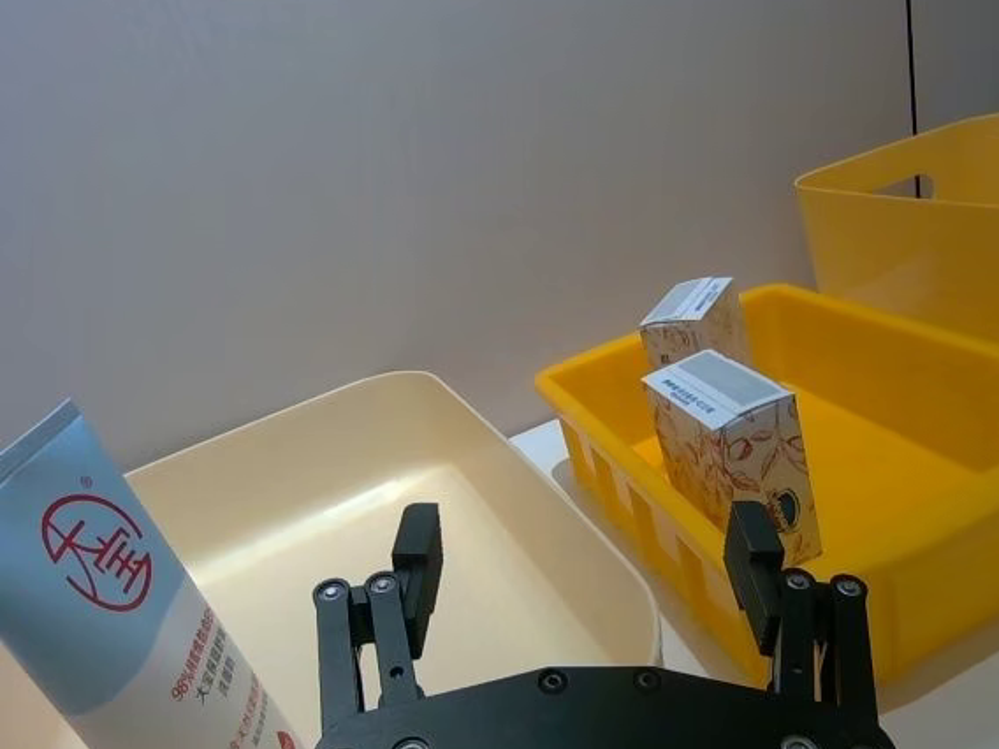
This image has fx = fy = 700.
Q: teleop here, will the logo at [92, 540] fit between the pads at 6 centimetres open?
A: yep
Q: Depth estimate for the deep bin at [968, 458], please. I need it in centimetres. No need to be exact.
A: It's 34 centimetres away.
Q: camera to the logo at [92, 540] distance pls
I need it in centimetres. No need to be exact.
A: Estimated at 20 centimetres.
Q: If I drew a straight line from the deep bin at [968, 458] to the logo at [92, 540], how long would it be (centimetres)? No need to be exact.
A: The distance is about 36 centimetres.
